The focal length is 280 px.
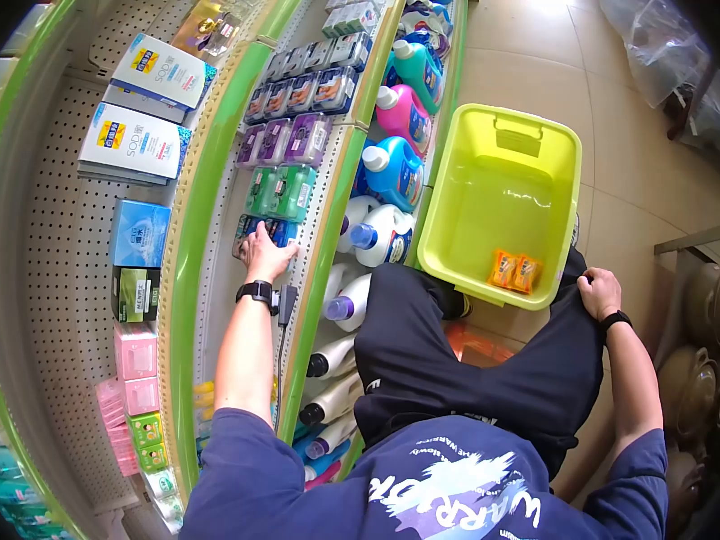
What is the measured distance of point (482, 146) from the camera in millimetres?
802

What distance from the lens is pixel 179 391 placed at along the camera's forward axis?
295 mm

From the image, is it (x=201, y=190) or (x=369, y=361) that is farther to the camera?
(x=369, y=361)

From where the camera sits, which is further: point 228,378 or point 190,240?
point 228,378

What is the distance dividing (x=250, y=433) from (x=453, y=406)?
291mm

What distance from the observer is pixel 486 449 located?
0.258 metres

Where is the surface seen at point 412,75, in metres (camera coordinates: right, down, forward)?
(0.155, -0.571, 0.655)

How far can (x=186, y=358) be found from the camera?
0.966 feet

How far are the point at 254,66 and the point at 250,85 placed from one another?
1.14 inches

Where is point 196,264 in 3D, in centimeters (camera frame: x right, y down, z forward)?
(-18.9, -0.8, 28.0)

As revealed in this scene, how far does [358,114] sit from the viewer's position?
19.91 inches

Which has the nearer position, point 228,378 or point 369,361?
point 228,378

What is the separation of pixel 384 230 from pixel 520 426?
1.711ft

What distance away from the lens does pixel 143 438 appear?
0.948ft

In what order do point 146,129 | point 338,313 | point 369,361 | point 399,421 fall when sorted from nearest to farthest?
point 146,129, point 399,421, point 369,361, point 338,313

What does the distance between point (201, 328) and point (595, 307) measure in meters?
0.930

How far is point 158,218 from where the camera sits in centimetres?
27.7

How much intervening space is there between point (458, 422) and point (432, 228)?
19.37 inches

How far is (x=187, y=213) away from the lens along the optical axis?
10.56 inches

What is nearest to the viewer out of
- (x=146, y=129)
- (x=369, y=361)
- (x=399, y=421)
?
(x=146, y=129)

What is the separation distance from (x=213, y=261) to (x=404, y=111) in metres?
0.650

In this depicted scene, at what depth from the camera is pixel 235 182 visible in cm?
66.5

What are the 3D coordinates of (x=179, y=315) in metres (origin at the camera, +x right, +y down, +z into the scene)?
(-0.217, 0.052, 0.279)
